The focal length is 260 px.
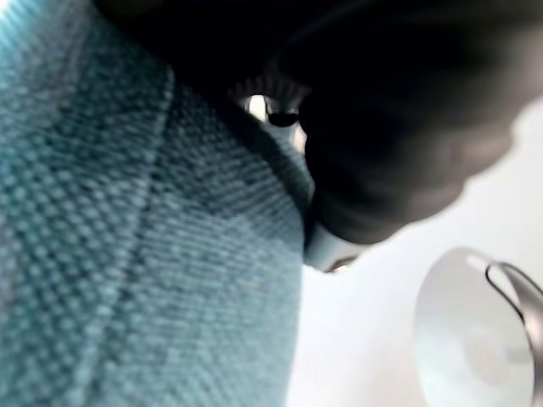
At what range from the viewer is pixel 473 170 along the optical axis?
2.36 inches

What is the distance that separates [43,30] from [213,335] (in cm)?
8.7

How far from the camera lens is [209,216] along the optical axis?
0.077 metres

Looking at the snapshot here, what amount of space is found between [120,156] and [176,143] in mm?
14

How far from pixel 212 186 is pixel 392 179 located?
49 millimetres

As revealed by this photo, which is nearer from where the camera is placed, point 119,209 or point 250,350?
point 119,209

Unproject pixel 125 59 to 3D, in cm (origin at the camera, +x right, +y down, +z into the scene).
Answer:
(-3.9, -4.1, 6.9)

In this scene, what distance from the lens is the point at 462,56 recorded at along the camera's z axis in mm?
41

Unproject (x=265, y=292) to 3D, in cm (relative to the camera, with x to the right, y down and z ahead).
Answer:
(-0.4, 2.5, 9.0)

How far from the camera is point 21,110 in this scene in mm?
59

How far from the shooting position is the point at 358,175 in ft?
0.222

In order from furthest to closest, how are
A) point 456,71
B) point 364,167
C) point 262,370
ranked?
1. point 262,370
2. point 364,167
3. point 456,71

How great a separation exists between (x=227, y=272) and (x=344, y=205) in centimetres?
4.0

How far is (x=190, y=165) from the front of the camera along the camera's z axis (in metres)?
0.074

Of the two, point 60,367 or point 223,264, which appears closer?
point 60,367

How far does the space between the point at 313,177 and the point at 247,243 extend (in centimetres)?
3.0

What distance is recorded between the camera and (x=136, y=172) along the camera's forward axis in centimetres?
6.5

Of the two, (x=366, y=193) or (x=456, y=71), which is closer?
(x=456, y=71)

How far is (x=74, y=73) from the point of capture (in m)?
0.064

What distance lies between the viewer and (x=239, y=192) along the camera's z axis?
0.085 metres

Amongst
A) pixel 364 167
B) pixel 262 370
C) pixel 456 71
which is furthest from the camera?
pixel 262 370

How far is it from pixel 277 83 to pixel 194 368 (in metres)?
0.078

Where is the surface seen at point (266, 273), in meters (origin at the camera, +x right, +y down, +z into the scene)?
(-0.004, 0.019, 0.091)
